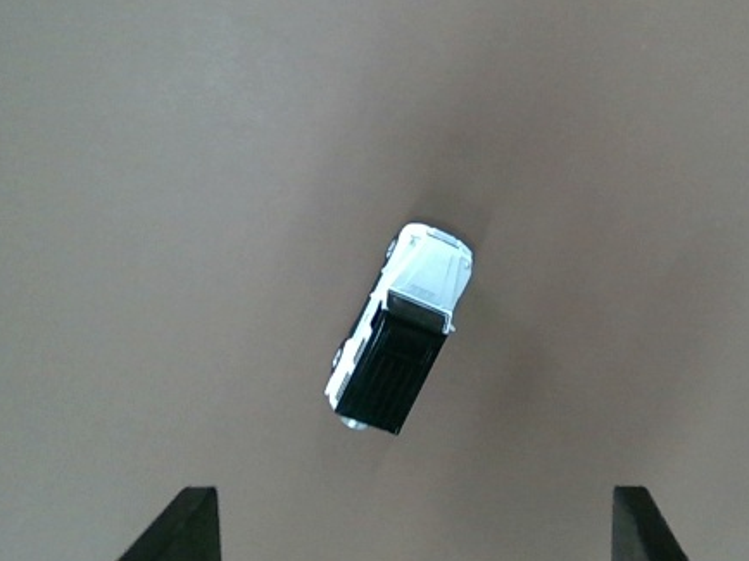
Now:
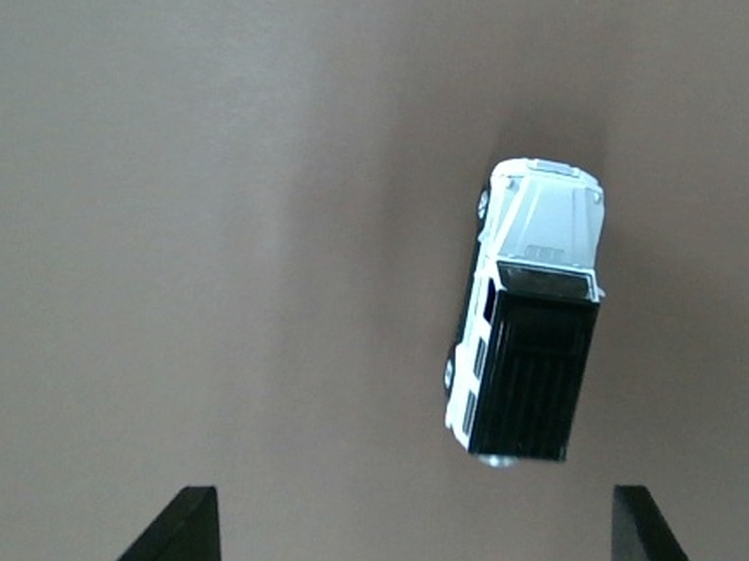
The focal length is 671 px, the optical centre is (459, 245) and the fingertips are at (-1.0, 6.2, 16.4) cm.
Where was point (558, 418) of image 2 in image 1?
[401, 404]
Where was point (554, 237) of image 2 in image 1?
[431, 284]
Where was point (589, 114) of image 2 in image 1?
[481, 205]
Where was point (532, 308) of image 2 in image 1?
[403, 327]
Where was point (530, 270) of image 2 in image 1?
[409, 301]
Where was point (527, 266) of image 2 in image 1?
[407, 298]
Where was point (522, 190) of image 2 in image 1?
[417, 247]
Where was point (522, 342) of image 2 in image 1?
[389, 347]
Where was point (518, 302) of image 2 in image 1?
[395, 321]
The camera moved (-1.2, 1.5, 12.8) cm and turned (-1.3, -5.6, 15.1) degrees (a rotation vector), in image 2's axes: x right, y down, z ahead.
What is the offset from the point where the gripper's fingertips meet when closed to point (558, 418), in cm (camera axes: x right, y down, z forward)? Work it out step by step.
Match in image 1: (401, 404)
Lens distortion: small
Corrected for the turn = (401, 404) rotated by (1.3, 5.6, -15.1) degrees = (507, 389)
Parallax in x = 507 - 558 = -51 px
Pixels from centre = 507 - 459 = 48 px
Depth = (focal length * move right - pixels from centre * move ahead) / parallax = (671 * (-1.2) - 48 * 12.8) / (-51) = (-805.2 - 614.4) / (-51) = -1419.6 / (-51) = 27.8 cm
Right of the camera = (x - centre x) * depth / focal length = (558 - 459) * 27.8 / 671 = 4.1 cm
Down from the camera = (y - centre y) * depth / focal length = (418 - 245) * 27.8 / 671 = 7.2 cm
Offset = (right, down, depth) - fingertips = (4.1, 7.2, 27.8) - (-1.0, 6.2, 16.4) = (5.1, 1.0, 11.4) cm
Is that point where the fingertips would close? no
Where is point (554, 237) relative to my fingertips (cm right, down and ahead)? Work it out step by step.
Match in image 1: (431, 284)
Lens distortion: small
Corrected for the turn = (431, 284) rotated by (1.3, 5.6, -15.1) degrees = (505, 266)
Parallax in x = 505 - 554 = -49 px
Pixels from centre = 505 - 459 = 46 px
Depth = (focal length * move right - pixels from centre * move ahead) / parallax = (671 * (-1.2) - 46 * 12.8) / (-49) = (-805.2 - 588.8) / (-49) = -1394 / (-49) = 28.4 cm
Right of the camera = (x - centre x) * depth / focal length = (554 - 459) * 28.4 / 671 = 4.0 cm
Down from the camera = (y - centre y) * depth / focal length = (237 - 245) * 28.4 / 671 = -0.3 cm
Offset = (right, down, depth) - fingertips = (4.0, -0.3, 28.4) - (-1.0, 6.2, 16.4) = (5.0, -6.5, 12.0) cm
Is that point where the fingertips would close? no
